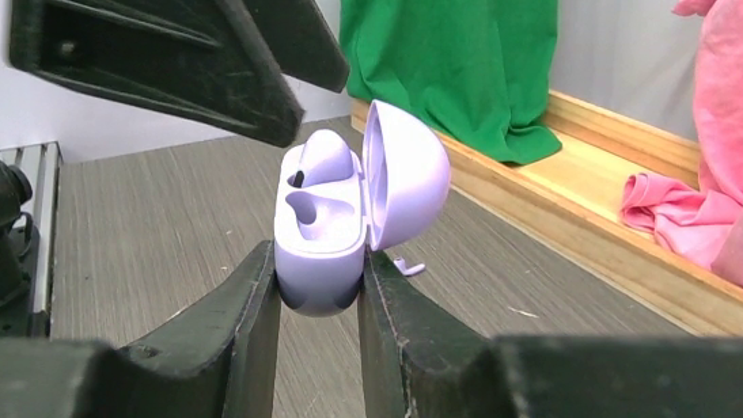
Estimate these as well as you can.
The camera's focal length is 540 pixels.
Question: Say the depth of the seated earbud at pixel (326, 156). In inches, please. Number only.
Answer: 5

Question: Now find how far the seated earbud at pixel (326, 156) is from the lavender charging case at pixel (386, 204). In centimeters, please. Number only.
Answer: 3

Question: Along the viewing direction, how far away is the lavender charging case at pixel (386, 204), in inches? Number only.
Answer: 4

